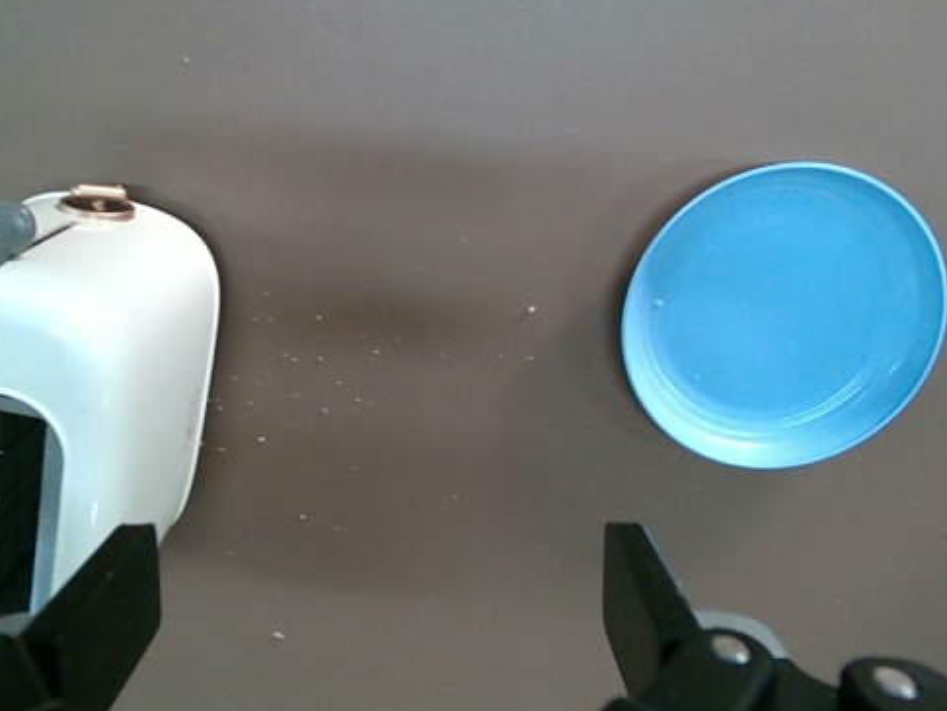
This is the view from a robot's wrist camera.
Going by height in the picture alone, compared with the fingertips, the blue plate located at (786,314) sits higher.
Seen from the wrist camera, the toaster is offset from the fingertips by 15.6 centimeters left.
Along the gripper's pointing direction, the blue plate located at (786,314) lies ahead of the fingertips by 31.5 centimeters.
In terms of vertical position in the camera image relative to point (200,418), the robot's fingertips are further down.
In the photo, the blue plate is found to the right of the gripper.
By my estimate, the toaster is 31.7 centimeters from the camera.
